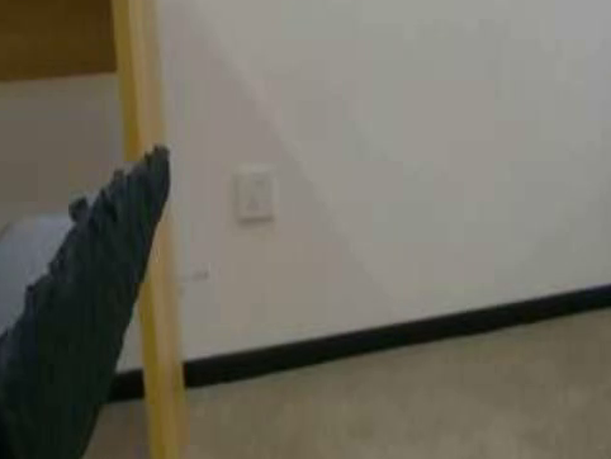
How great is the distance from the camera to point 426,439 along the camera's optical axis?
3.707ft

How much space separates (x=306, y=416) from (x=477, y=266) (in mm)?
514

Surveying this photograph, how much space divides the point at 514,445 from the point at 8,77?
110.3 centimetres

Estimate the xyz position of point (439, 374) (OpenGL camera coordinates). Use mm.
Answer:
(299, -239, -1353)

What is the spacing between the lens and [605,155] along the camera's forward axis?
148.6 cm

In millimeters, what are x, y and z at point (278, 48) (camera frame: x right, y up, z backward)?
(-58, 310, -1399)

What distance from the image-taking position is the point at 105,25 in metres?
1.260

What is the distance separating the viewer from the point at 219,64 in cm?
139.3

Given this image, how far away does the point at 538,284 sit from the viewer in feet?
4.925

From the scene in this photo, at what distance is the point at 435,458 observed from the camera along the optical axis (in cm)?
106.7

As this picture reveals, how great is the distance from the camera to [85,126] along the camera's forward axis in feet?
4.550

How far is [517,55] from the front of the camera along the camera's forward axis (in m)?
1.444

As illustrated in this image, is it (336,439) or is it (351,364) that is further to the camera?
(351,364)

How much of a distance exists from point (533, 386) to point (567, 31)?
67.3 centimetres

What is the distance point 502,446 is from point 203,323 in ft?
2.289

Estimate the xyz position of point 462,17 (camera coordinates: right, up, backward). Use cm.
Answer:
(37.8, 38.4, -142.4)

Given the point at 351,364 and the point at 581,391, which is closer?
the point at 581,391

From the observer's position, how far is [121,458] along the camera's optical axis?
1228mm

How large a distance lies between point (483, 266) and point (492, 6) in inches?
18.82

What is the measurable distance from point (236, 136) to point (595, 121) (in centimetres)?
89.0

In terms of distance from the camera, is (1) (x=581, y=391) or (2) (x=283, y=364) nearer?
(1) (x=581, y=391)
